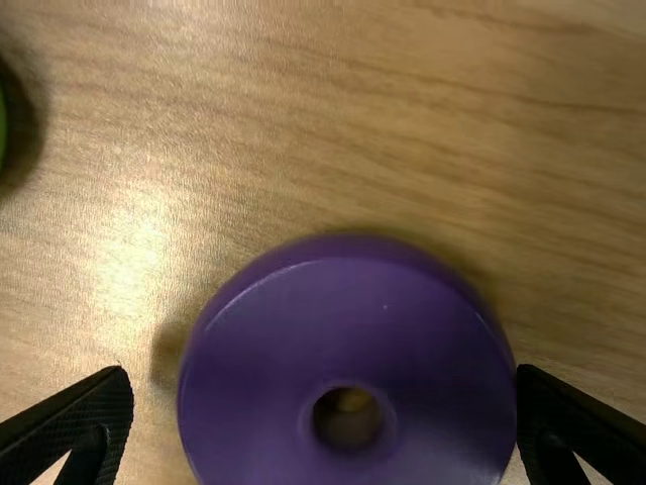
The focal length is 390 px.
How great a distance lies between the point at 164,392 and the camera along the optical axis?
0.105m

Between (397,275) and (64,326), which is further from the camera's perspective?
(64,326)

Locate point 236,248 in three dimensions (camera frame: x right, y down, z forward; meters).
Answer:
(-0.020, 0.001, 0.097)

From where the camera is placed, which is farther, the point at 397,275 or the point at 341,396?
the point at 341,396

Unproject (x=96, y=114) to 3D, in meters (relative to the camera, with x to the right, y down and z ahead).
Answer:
(-0.053, -0.031, 0.093)

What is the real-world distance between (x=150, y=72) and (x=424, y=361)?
89mm

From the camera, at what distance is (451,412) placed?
0.081 metres

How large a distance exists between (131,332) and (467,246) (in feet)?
0.291

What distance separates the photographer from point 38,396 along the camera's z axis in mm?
107

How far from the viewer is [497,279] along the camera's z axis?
9.6cm

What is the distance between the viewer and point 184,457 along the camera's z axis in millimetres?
108

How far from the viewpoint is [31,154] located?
9.6cm

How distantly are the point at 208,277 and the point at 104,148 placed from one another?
4.0 cm

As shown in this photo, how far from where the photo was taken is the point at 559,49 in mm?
87

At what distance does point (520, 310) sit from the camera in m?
0.097

